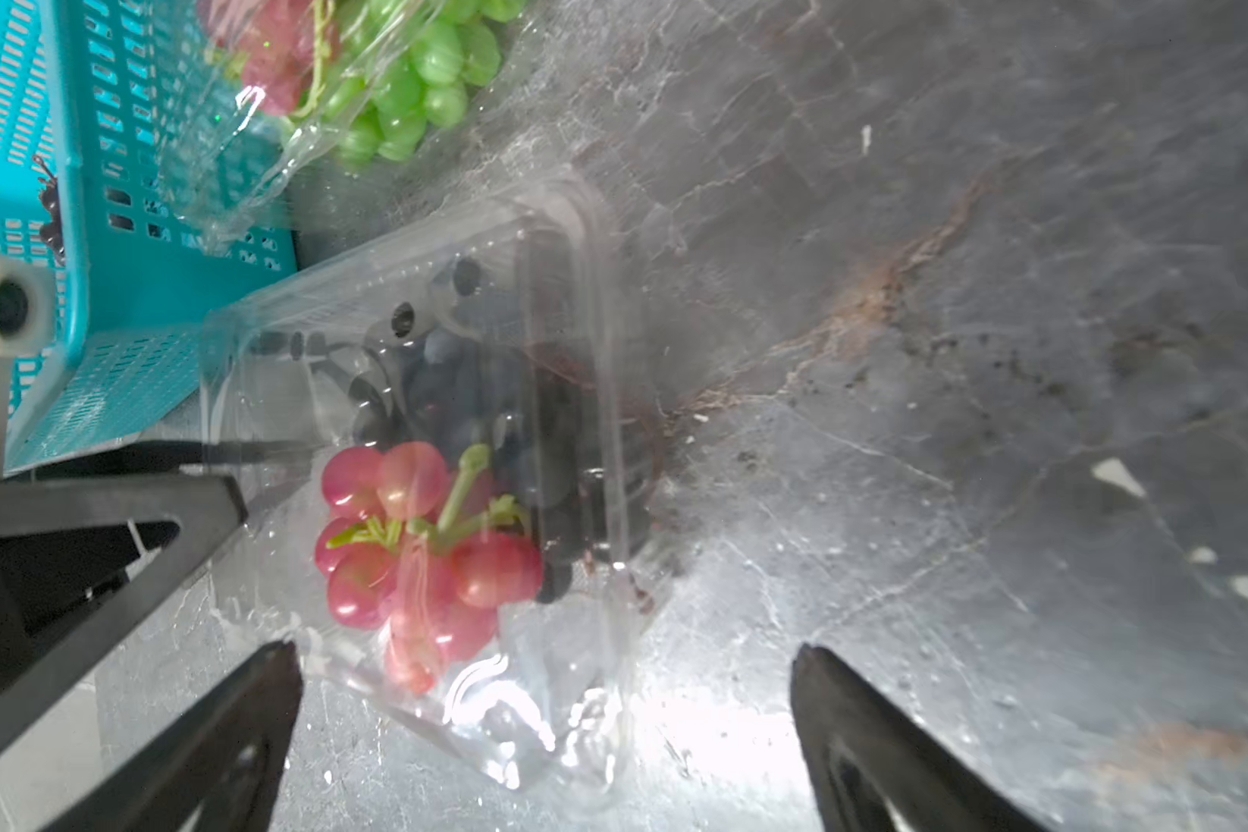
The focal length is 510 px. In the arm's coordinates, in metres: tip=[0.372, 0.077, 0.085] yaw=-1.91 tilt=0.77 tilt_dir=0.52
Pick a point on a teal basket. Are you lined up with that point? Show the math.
Teal basket: at (81, 56)
Where the gripper would land if it went straight down: (703, 558)
Gap right in the image ≈ -0.211 m
Gap up in the image ≈ 0.168 m
Image right, in the arm's axes = (cos(yaw), sin(yaw)) = (cos(-1.91), sin(-1.91)) = (-0.333, -0.943)
Image up, in the arm's axes = (-sin(yaw), cos(yaw)) = (0.943, -0.333)
Move = gap right × image right + gap up × image up = -0.211 × (-0.333, -0.943) + 0.168 × (0.943, -0.333) = (0.229, 0.143) m
Target = tip + move = (0.372, 0.077) + (0.229, 0.143) = (0.601, 0.220) m
Distance to move = √(0.229² + 0.143²) = 0.270 m
Lined up (within 0.02 m)? 0.270 ≥ 0.02, so no
